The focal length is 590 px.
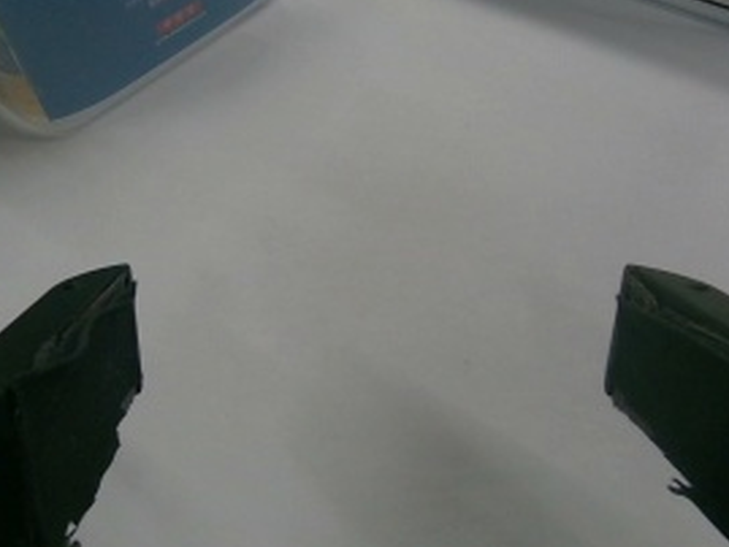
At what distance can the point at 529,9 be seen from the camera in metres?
0.226

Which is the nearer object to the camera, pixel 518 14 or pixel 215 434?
pixel 215 434

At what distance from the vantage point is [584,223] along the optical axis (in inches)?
6.83

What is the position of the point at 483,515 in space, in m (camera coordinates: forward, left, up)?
(0.131, -0.026, -0.053)

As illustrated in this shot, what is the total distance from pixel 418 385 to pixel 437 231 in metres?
0.047

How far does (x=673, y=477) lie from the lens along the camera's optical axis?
0.137 metres

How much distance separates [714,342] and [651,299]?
0.012m

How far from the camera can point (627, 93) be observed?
0.664ft

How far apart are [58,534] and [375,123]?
0.154 m

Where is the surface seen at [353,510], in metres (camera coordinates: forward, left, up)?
(0.130, 0.003, -0.052)

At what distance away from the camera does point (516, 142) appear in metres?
0.189

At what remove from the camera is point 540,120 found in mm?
194

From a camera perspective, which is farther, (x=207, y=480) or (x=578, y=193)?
(x=578, y=193)

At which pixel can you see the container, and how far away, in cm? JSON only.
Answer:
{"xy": [126, 6], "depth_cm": 17.0}

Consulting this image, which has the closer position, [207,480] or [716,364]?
[716,364]

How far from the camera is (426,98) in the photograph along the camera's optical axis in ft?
0.652

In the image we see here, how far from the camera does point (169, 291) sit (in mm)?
157

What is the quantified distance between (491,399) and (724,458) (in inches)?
2.82
